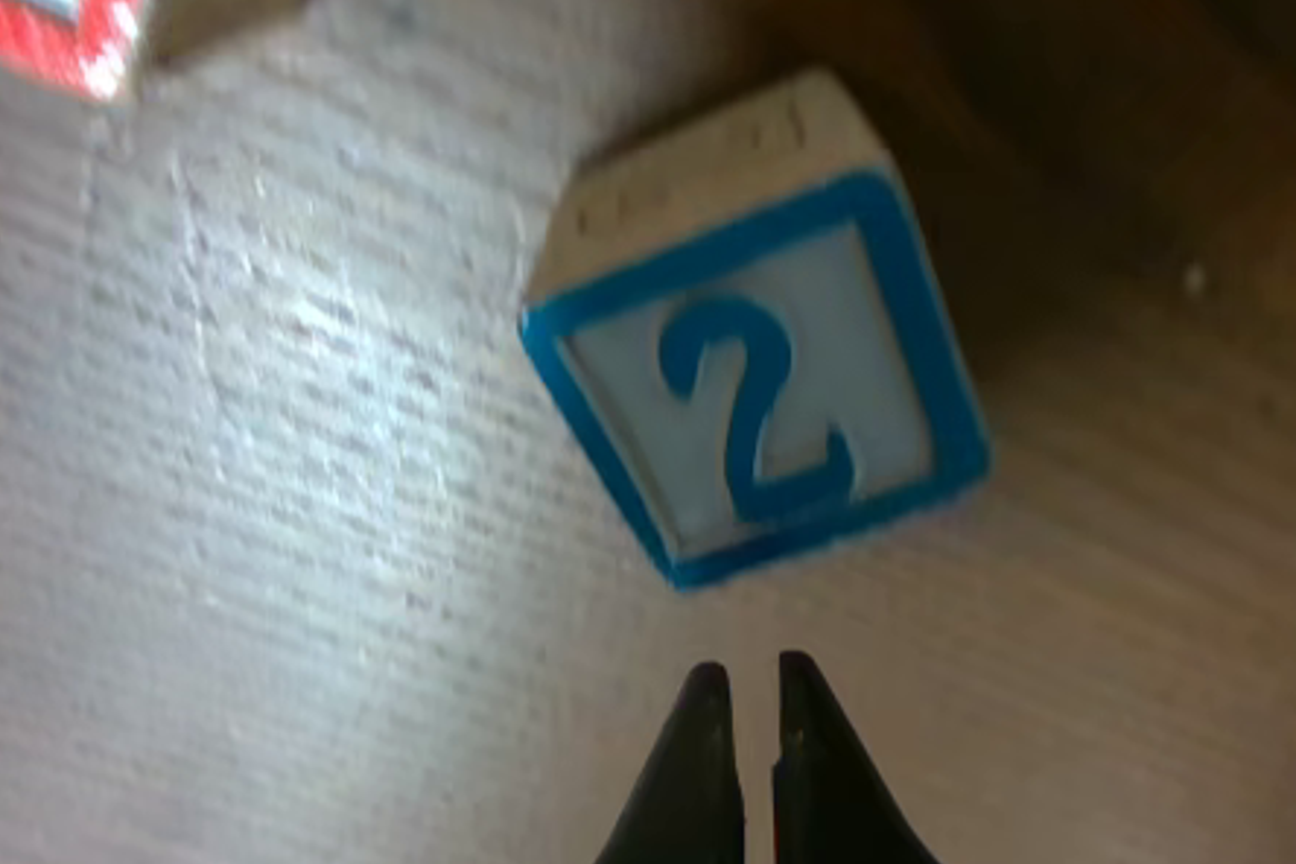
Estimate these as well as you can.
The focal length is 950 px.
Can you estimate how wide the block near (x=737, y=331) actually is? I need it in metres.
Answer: 0.029
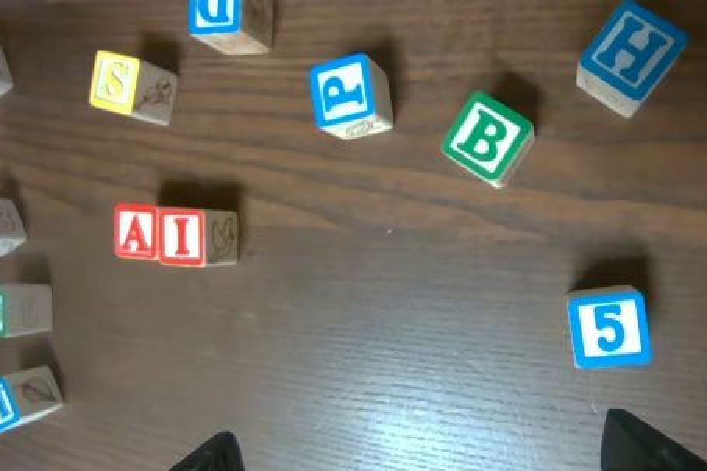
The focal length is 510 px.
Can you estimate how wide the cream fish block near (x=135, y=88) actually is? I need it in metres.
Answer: 0.029
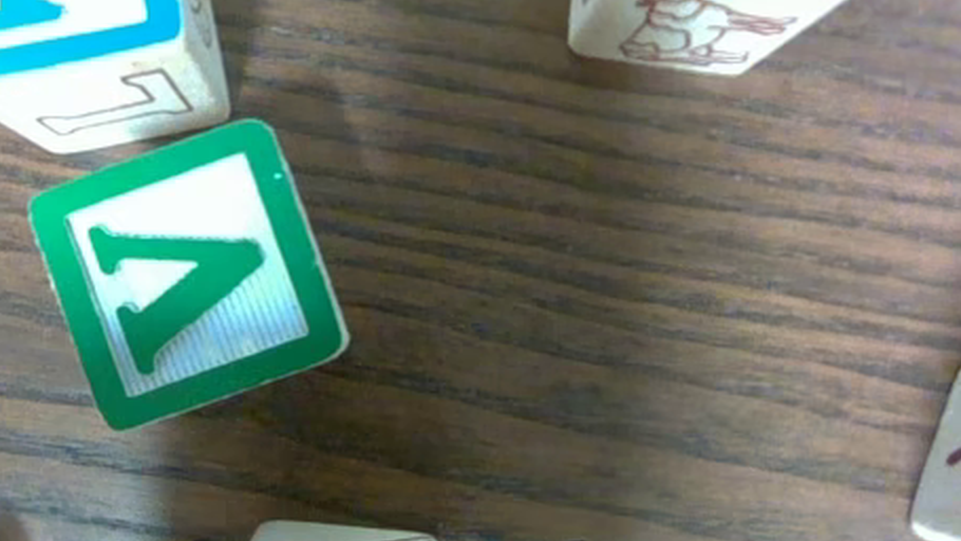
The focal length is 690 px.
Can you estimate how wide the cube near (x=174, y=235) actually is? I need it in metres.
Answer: 0.030
